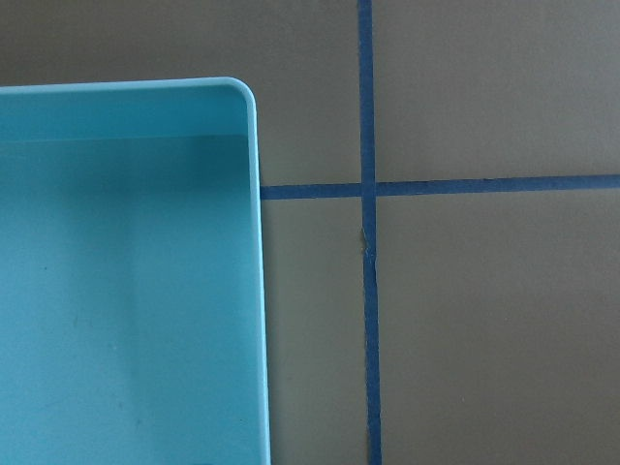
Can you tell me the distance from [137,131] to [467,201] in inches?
9.57

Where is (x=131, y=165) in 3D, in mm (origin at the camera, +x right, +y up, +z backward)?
(-132, 48, -328)

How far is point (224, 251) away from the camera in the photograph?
13.05 inches

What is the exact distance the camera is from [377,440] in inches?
13.38

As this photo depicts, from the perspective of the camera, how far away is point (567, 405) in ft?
1.12

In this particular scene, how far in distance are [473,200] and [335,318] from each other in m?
0.14

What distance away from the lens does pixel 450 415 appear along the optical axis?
34.0 centimetres

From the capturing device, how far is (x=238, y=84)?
0.730 ft

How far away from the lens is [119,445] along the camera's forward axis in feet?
1.10

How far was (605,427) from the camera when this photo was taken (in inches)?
13.46

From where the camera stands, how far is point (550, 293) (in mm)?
337

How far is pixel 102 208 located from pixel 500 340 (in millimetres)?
312

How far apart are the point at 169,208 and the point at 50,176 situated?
0.09 m

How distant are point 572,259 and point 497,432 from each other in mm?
143

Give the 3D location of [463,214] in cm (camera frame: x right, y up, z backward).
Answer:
(11.3, 1.2, -33.4)

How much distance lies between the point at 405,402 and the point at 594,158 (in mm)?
231

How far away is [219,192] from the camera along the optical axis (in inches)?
12.98

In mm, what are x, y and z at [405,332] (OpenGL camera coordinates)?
(71, -77, -337)
